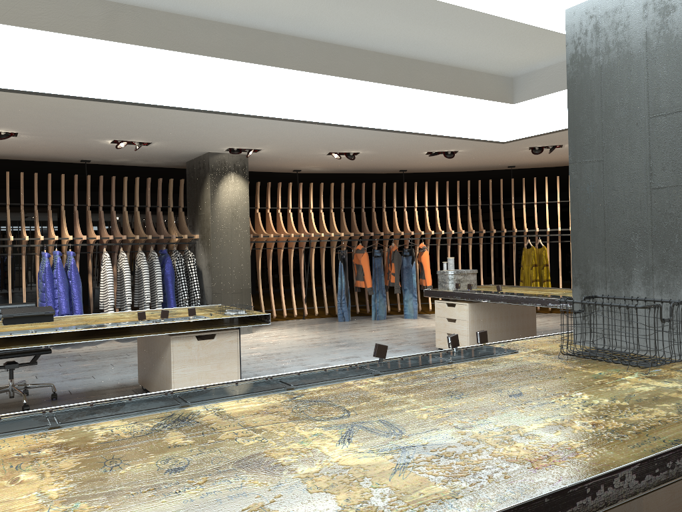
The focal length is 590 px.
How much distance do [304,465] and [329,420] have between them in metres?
0.39

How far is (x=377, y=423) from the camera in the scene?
5.96 feet

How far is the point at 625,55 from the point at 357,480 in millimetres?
2502

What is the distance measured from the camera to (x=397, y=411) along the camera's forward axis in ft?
6.37

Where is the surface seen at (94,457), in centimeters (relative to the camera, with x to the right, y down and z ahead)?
(-66, 56, 157)

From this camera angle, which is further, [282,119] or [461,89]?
[282,119]

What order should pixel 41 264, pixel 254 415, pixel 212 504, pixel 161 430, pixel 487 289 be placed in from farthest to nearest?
pixel 41 264, pixel 487 289, pixel 254 415, pixel 161 430, pixel 212 504

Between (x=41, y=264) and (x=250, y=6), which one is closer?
(x=250, y=6)

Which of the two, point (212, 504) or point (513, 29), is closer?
point (212, 504)

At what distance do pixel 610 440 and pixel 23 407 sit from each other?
4721mm

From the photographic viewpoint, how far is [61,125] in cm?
681

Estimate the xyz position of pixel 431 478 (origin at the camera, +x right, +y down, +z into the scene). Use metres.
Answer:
(0.21, 0.54, 1.38)

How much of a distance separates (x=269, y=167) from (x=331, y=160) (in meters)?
1.28

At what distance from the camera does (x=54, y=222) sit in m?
15.1

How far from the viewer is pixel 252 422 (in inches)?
73.3

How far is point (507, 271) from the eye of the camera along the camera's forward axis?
844 inches

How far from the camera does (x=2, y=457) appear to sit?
1590 millimetres

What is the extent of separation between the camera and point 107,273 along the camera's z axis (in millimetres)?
8354

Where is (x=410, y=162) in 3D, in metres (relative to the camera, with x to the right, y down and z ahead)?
(1.23, -1.48, 10.44)

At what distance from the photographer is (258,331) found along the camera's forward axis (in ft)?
30.9

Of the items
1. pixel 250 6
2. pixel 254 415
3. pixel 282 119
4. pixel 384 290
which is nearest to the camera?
pixel 254 415

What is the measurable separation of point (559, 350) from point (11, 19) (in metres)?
3.38

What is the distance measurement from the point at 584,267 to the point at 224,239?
661cm
